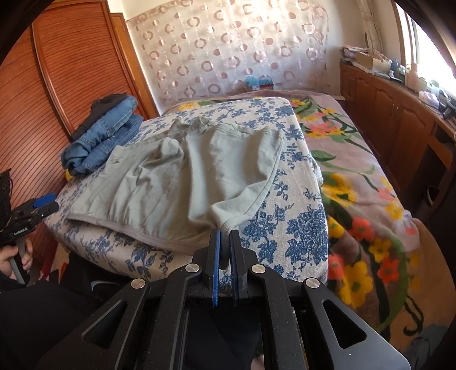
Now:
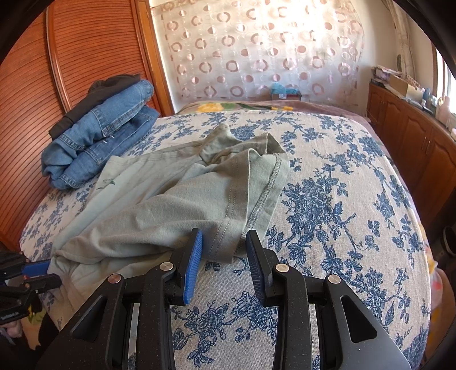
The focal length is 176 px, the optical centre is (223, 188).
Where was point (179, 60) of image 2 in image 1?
[158, 67]
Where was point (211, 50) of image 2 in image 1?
[186, 54]
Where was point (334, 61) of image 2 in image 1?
[301, 48]
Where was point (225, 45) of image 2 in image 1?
[198, 48]
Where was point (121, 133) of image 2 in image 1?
[119, 133]
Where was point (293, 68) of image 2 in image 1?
[264, 60]
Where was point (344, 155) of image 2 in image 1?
[255, 120]
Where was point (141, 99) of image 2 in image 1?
[130, 109]
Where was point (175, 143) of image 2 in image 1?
[155, 134]
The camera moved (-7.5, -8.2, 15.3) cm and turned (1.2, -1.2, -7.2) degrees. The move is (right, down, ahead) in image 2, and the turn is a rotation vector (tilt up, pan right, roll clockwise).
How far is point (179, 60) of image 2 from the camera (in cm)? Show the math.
In image 1: (158, 67)
Lens distortion: too large to triangulate
Depth ≈ 169.4 cm
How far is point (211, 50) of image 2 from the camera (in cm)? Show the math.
In image 1: (186, 54)
Lens distortion: too large to triangulate
Depth ≈ 153.5 cm
